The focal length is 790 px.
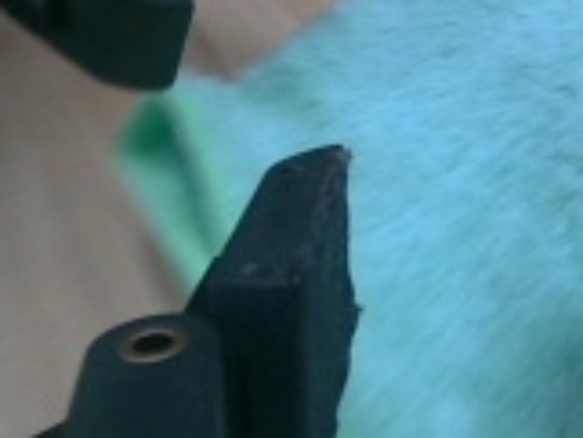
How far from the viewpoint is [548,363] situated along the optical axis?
0.112m

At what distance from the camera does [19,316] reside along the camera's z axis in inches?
7.70

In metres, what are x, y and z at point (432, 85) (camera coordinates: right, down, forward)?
(0.031, -0.030, 0.170)

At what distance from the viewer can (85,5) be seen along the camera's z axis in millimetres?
130

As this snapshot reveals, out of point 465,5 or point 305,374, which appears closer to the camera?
point 305,374

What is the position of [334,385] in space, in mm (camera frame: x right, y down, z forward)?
(5, 18, 89)

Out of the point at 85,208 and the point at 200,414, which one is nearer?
the point at 200,414

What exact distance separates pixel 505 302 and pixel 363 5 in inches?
3.85

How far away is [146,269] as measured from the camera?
192 millimetres

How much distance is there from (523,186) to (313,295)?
7.7 cm

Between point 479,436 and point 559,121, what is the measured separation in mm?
69

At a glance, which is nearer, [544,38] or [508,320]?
[508,320]

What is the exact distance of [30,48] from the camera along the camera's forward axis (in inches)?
10.63

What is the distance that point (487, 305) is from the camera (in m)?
0.126

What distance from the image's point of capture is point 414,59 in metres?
0.176

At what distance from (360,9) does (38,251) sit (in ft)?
0.327

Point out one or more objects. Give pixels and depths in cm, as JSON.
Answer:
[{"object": "cloth", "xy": [534, 273], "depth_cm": 12.6}]

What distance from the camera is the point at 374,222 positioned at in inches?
6.10
